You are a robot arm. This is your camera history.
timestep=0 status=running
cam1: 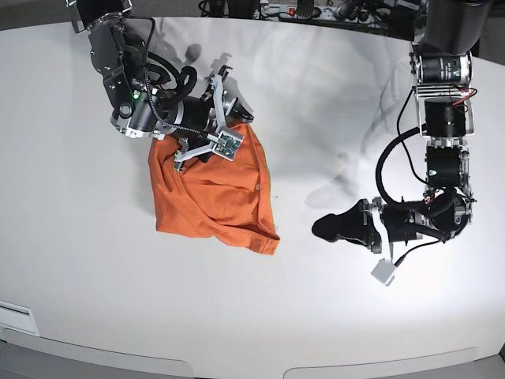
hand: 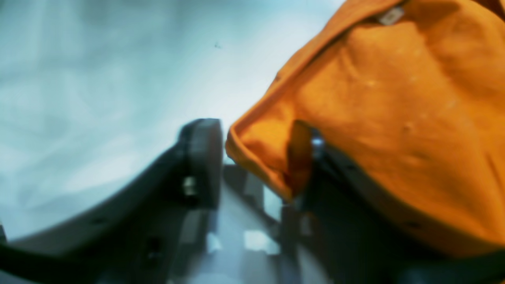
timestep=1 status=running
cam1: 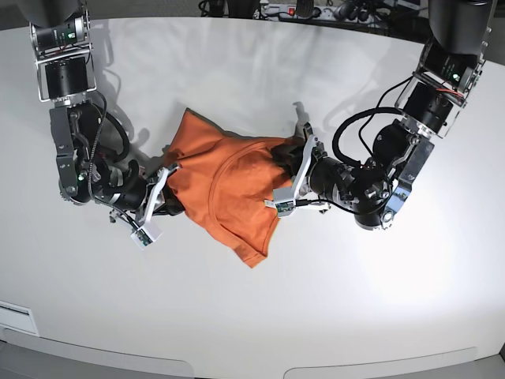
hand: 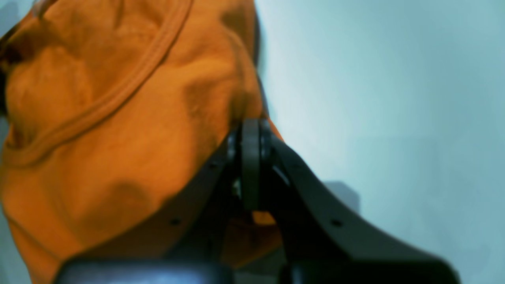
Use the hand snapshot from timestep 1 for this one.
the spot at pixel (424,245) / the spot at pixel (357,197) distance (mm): 52
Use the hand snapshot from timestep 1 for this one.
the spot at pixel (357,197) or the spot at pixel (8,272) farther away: spot at pixel (8,272)
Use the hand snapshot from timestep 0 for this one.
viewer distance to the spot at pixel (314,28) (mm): 150
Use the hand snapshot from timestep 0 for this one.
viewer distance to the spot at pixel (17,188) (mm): 148
